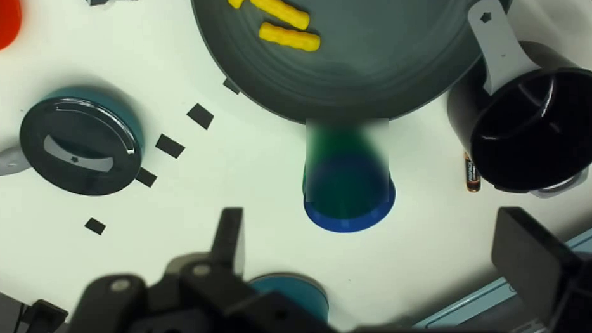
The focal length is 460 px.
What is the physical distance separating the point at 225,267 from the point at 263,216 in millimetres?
425

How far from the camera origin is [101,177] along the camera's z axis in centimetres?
45.6

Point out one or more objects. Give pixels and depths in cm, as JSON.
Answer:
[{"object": "grey plate", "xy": [408, 16], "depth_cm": 40.8}, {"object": "table", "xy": [243, 156], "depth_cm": 48.9}, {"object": "black pot", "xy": [541, 139], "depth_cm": 43.2}]

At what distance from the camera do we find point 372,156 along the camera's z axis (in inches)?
15.50

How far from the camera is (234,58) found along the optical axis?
1.304 ft

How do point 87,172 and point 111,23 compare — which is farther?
point 87,172

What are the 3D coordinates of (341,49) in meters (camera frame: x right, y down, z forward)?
(0.041, -0.106, 0.423)

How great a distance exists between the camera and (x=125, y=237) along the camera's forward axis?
554 millimetres

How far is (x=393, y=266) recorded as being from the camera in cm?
59.7

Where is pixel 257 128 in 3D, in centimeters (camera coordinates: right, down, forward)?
(-3.9, -3.9, 47.0)

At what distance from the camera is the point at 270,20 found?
0.402 m

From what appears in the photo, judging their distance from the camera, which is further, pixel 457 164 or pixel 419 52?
pixel 457 164

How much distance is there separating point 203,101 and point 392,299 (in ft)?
1.233

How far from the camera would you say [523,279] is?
0.468 ft

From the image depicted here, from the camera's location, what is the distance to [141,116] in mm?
458

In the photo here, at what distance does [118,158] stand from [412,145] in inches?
11.71

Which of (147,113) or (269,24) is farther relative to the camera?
(147,113)

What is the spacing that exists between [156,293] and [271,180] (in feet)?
1.306
